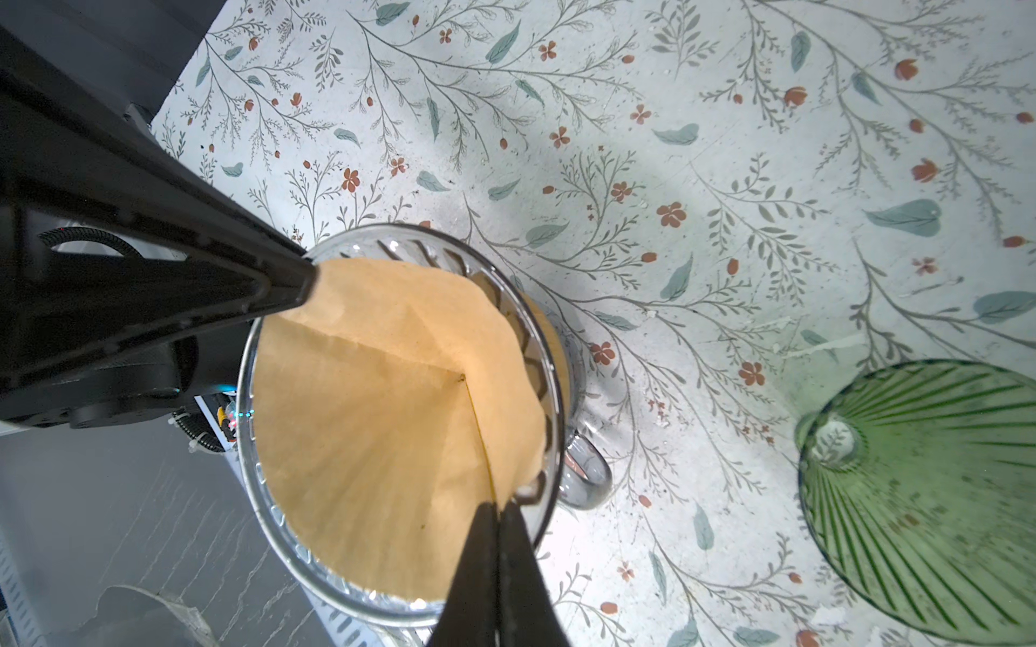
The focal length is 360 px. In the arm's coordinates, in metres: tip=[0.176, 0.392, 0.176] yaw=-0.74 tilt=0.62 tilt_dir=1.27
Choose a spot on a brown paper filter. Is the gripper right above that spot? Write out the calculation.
Brown paper filter: pixel (347, 405)
Going straight down, the gripper lands at: (565, 415)
Gap right in the image ~ -0.065 m
Gap up in the image ~ 0.022 m
Image right, in the arm's axes = (cos(yaw), sin(yaw)) = (cos(-0.74), sin(-0.74)) = (0.738, -0.674)
Image up, in the arm's axes = (-sin(yaw), cos(yaw)) = (0.674, 0.738)
Move = gap right * image right + gap up * image up = -0.065 * (0.738, -0.674) + 0.022 * (0.674, 0.738) = (-0.033, 0.060) m
Goal = tip + move = (0.176, 0.392) + (-0.033, 0.060) = (0.143, 0.452) m
Distance to move = sqrt((-0.033)**2 + 0.060**2) = 0.068 m
Lined up (within 0.02 m)? 0.068 >= 0.02, so no
